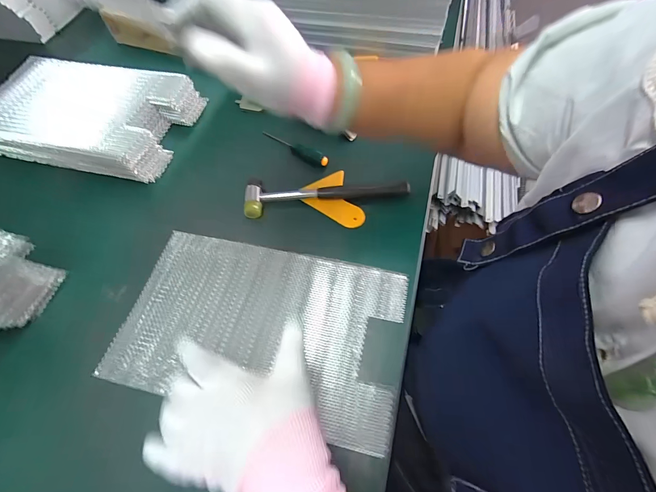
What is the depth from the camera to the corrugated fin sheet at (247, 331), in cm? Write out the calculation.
Opposite edges: (100, 358), (390, 439)
True span across the line of sight ~ 36.1 cm
Span in the image = sqrt((390 - 100)**2 + (439 - 358)**2) = 301 px
Focal length ~ 320 px
Distance = focal length * true span / span in the image = 320 * 36.1 / 301 = 38.4 cm
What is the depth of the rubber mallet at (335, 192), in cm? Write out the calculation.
Opposite edges: (244, 196), (408, 194)
True span across the line of sight ~ 24.3 cm
Span in the image = sqrt((408 - 244)**2 + (196 - 194)**2) = 164 px
Distance = focal length * true span / span in the image = 320 * 24.3 / 164 = 47.4 cm
